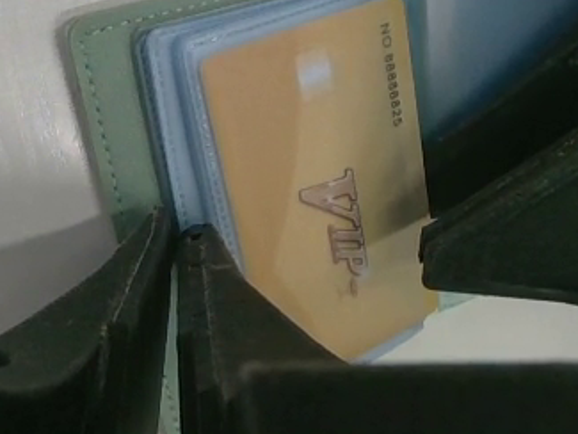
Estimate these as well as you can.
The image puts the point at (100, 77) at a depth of 0.135 metres.
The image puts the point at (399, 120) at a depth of 0.168 metres.
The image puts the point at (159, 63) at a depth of 0.136 metres.
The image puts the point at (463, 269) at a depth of 0.156 metres.
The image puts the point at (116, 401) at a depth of 0.091 metres.
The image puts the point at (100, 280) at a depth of 0.105 metres.
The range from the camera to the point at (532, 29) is 0.187 metres.
